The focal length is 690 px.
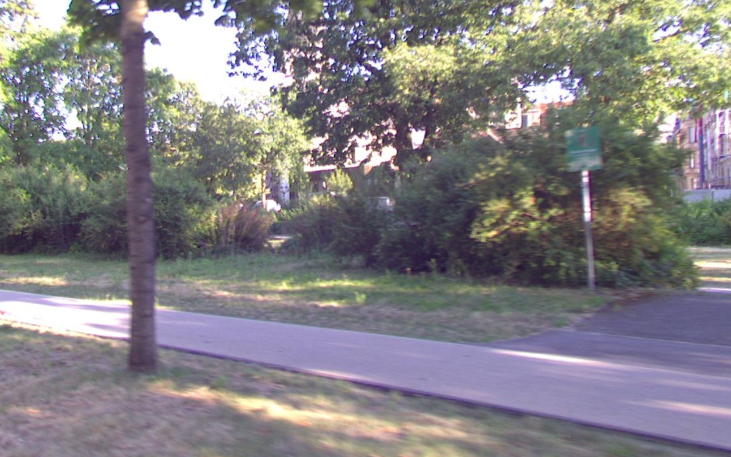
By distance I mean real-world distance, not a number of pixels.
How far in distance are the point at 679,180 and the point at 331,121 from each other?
33043 millimetres

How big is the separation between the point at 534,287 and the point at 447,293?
1116mm

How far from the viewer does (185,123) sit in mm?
75238

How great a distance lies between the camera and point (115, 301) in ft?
34.9

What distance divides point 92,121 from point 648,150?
202 ft

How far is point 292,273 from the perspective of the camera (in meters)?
12.4

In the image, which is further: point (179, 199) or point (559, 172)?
point (179, 199)

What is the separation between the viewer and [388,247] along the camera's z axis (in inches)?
437

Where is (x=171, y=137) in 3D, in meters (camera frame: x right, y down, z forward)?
(-21.76, -9.92, 75.66)

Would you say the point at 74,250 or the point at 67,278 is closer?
the point at 67,278

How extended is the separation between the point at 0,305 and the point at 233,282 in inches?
148

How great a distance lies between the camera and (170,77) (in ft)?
219

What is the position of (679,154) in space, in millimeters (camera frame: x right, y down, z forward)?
(3881, -911, 9335)

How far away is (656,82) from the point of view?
103ft

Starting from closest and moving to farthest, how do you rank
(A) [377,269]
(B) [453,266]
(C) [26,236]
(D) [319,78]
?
(B) [453,266] → (A) [377,269] → (C) [26,236] → (D) [319,78]

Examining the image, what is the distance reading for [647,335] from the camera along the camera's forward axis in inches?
276

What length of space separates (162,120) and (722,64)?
4958cm

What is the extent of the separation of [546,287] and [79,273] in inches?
379

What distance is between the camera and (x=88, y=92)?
225 feet

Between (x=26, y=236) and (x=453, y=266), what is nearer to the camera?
(x=453, y=266)

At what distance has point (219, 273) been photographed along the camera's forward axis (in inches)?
507

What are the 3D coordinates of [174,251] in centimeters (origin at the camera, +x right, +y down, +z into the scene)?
(-412, 48, 1452)

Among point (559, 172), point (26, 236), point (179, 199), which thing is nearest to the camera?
point (559, 172)
